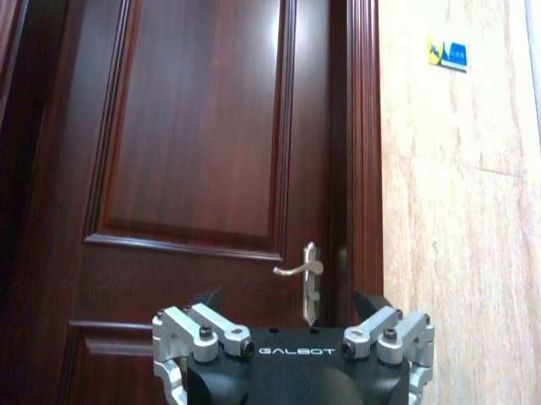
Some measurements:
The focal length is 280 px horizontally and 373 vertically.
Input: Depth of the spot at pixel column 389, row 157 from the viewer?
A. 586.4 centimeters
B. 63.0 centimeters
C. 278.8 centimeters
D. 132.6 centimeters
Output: B.
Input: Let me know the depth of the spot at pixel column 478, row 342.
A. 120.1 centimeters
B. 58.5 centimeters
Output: B.
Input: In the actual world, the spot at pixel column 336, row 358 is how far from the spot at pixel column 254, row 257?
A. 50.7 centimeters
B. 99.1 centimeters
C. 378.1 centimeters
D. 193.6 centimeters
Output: A.
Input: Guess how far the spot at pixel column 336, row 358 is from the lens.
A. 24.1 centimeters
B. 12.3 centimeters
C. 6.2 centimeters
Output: B.
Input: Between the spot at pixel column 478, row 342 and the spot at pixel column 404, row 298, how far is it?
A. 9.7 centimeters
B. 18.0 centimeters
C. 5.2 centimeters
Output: B.
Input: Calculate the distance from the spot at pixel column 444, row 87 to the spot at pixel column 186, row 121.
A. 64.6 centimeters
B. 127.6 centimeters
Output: A.
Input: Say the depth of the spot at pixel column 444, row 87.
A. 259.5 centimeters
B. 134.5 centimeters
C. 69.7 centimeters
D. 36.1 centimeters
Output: C.
